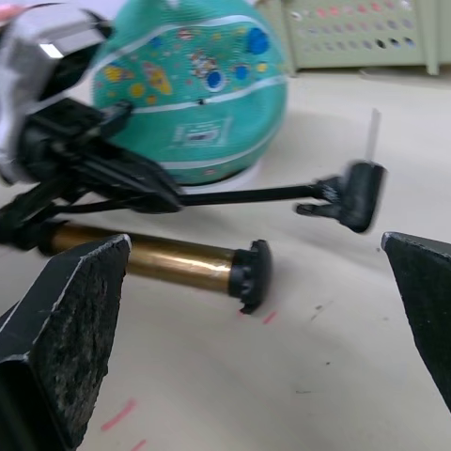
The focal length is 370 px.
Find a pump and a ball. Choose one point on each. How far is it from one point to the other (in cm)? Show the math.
Pump: pixel (154, 258), depth ≈ 24.8 cm
Ball: pixel (193, 85), depth ≈ 30.8 cm
Difference across the image ≈ 14.1 cm
Depth difference = 30.8 - 24.8 = 6.0 cm
Straight-line distance = sqrt(difference across the image^2 + depth difference^2) = sqrt(14.1^2 + 6.0^2) = 15.3 cm
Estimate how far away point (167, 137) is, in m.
0.311
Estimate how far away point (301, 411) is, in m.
0.175
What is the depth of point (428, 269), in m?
0.081
